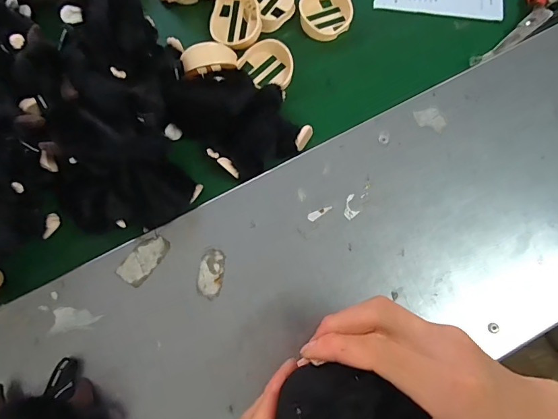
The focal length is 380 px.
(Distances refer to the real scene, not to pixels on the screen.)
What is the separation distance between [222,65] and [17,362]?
1.054ft

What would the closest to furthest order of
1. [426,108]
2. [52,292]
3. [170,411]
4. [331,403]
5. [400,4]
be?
[331,403], [170,411], [52,292], [426,108], [400,4]

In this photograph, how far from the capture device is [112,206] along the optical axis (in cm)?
33.7

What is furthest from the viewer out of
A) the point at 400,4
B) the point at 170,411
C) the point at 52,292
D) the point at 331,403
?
the point at 400,4

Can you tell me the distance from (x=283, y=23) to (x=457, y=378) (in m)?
0.379

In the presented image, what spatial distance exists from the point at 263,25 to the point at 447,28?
20.4 centimetres

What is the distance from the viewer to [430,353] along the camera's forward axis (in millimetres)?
195

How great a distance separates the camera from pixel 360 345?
203 millimetres

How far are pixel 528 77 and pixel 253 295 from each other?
335 millimetres

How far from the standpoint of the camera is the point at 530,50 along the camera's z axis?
0.369 meters

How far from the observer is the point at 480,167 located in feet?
1.131

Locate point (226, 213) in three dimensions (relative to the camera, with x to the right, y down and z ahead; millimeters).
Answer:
(-47, 4, 345)

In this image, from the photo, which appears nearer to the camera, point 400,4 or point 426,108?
point 426,108

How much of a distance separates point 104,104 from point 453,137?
12.58 inches

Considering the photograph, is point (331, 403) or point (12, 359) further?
point (12, 359)

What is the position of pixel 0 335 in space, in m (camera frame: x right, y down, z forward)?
(-0.234, 0.107, 0.324)

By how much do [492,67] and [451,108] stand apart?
2.23 inches

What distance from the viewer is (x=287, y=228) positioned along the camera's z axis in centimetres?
33.8

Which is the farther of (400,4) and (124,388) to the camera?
(400,4)

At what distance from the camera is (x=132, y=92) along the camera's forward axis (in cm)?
35.0

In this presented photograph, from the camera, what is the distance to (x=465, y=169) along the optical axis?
34.5 centimetres

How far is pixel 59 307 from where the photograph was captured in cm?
33.0

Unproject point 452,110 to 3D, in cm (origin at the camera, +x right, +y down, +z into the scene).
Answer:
(16.8, -9.5, 36.5)
